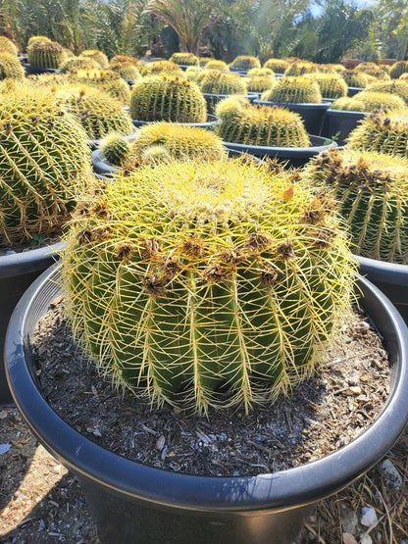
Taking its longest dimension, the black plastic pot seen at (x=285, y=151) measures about 57.0cm.
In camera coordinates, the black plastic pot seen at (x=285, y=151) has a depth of 308.2cm.
